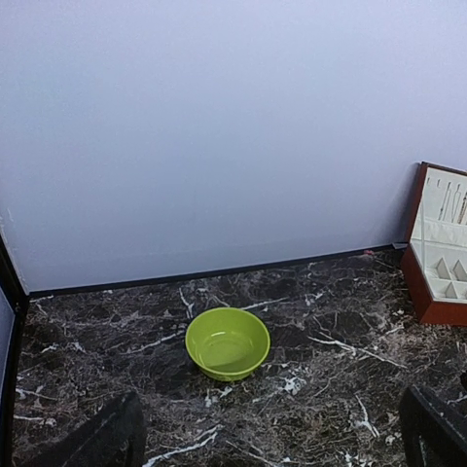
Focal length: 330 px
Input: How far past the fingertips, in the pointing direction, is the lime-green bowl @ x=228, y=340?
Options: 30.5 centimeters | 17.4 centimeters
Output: 30.5 centimeters
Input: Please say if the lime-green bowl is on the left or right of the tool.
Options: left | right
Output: left
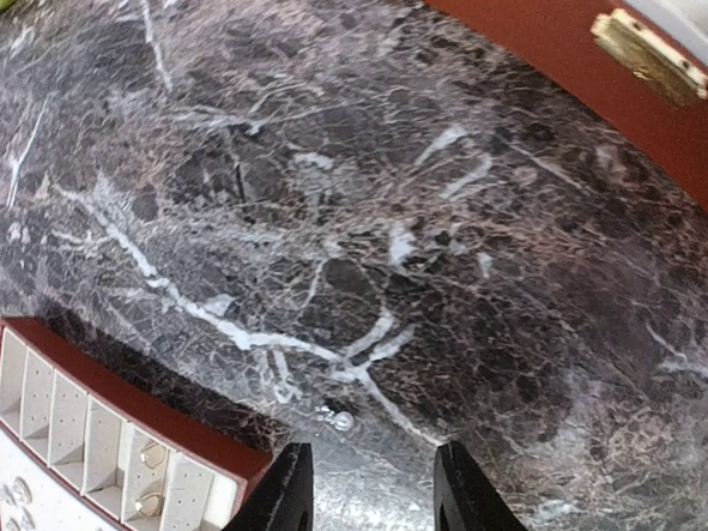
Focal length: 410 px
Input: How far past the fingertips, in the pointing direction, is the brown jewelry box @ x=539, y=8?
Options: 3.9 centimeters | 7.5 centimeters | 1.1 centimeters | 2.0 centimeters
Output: 7.5 centimeters
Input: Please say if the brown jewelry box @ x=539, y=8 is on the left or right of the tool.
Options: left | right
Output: right
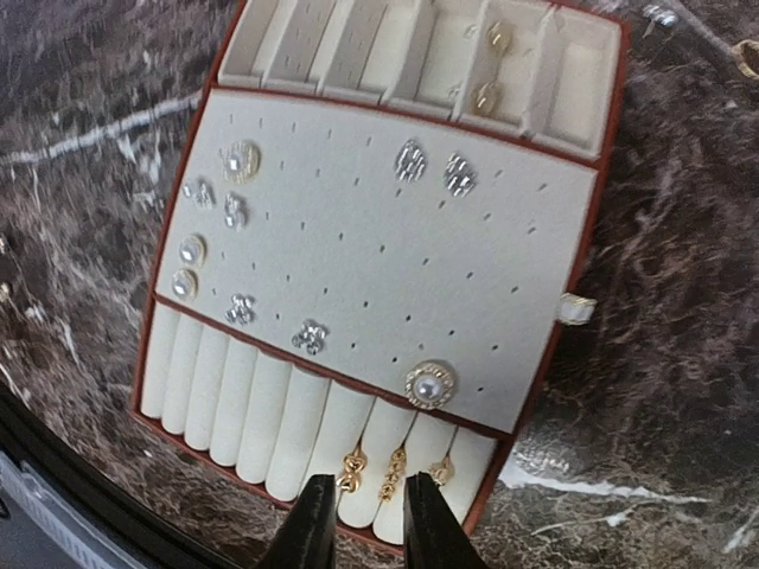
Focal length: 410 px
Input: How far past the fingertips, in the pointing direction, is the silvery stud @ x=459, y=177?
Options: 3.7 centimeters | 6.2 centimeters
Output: 6.2 centimeters
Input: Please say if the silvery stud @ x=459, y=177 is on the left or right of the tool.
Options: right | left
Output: right
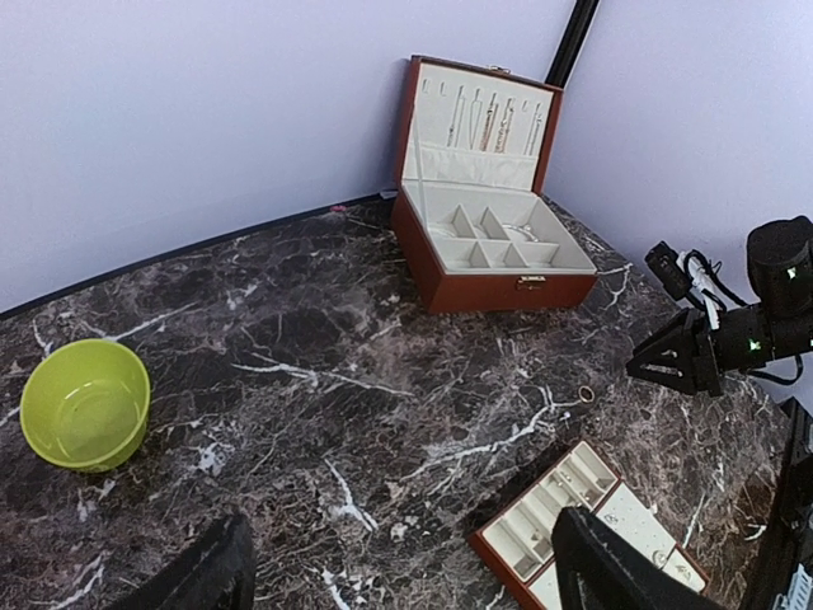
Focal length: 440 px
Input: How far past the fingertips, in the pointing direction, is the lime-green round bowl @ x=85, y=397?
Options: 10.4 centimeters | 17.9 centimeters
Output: 17.9 centimeters
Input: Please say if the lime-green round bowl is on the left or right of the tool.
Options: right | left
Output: left
